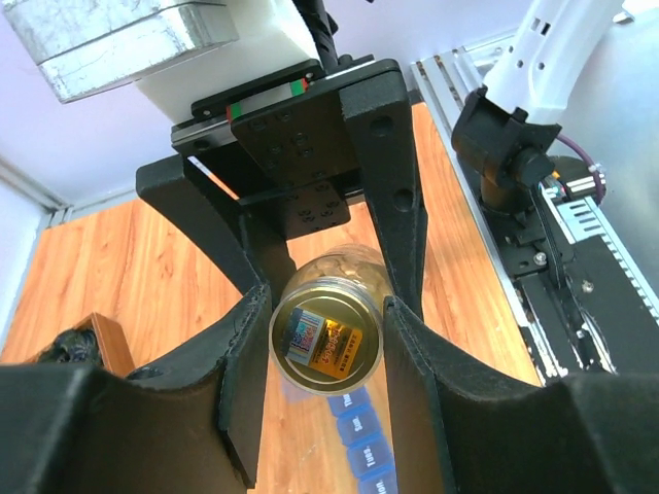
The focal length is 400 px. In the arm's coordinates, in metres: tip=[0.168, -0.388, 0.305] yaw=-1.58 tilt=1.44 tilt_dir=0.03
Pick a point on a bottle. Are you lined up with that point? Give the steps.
Bottle: at (325, 323)
Where the gripper would land if lowered straight down: (333, 300)
Gap right in the picture ≈ 0.000 m
Gap up in the picture ≈ -0.013 m
Picture right, in the arm's axes = (cos(yaw), sin(yaw)) = (cos(-1.58), sin(-1.58)) = (-0.009, -1.000)
Picture up, in the arm's axes = (-sin(yaw), cos(yaw)) = (1.000, -0.009)
Move = gap right × picture right + gap up × picture up = 0.000 × (-0.009, -1.000) + (-0.013) × (1.000, -0.009) = (-0.013, 0.000) m
Goal = tip + move = (0.168, -0.388) + (-0.013, 0.000) = (0.155, -0.388) m
Length of the move = √((-0.013)² + 0.000²) = 0.013 m
Lined up (within 0.02 m)? 0.013 < 0.02, so yes
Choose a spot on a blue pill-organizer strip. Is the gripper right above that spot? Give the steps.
Blue pill-organizer strip: at (357, 424)
Where the gripper would land if lowered straight down: (333, 300)
Gap right in the picture ≈ -0.066 m (measured parallel to the ground, though from here the point appears right of the landing spot)
Gap up in the picture ≈ -0.002 m
Picture right, in the arm's axes = (cos(yaw), sin(yaw)) = (cos(-1.58), sin(-1.58)) = (-0.009, -1.000)
Picture up, in the arm's axes = (-sin(yaw), cos(yaw)) = (1.000, -0.009)
Move = gap right × picture right + gap up × picture up = -0.066 × (-0.009, -1.000) + (-0.002) × (1.000, -0.009) = (-0.001, 0.066) m
Goal = tip + move = (0.168, -0.388) + (-0.001, 0.066) = (0.167, -0.322) m
Length of the move = √((-0.001)² + 0.066²) = 0.066 m
Lined up (within 0.02 m)? 0.066 ≥ 0.02, so no
